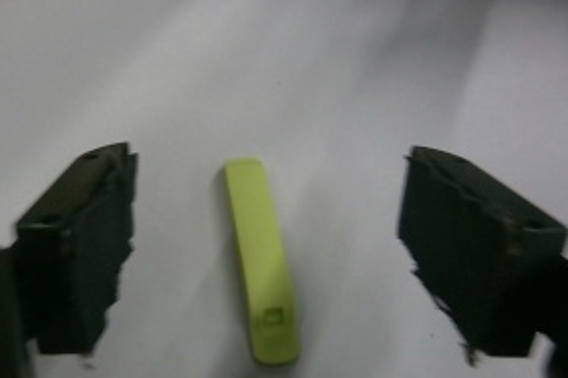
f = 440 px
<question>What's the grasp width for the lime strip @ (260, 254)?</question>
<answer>About 1.4 cm</answer>
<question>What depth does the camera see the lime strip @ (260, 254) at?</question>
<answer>About 13.1 cm</answer>
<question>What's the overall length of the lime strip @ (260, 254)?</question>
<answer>About 6.5 cm</answer>
